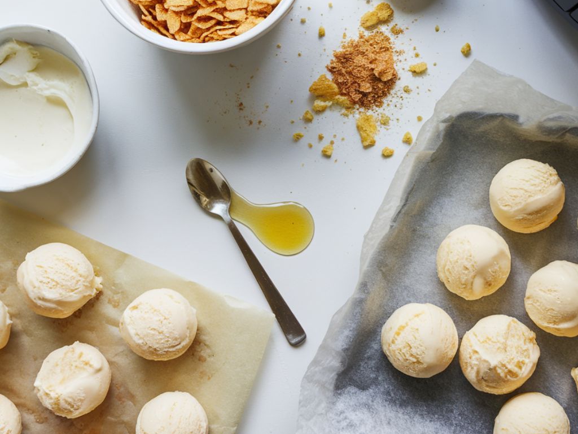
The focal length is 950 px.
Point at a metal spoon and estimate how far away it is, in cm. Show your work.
Location: (220, 205)
Opposite edges: (192, 158), (301, 343)
Apparent size = sqrt((301 - 192)**2 + (343 - 158)**2) = 215 px
Real size ~ 15.1 cm
Distance from the camera = focal length * real size / apparent size = 950 * 15.1 / 215 = 66.7 cm
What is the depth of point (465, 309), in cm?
65.4
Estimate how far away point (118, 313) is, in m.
0.666
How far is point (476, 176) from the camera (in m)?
0.660
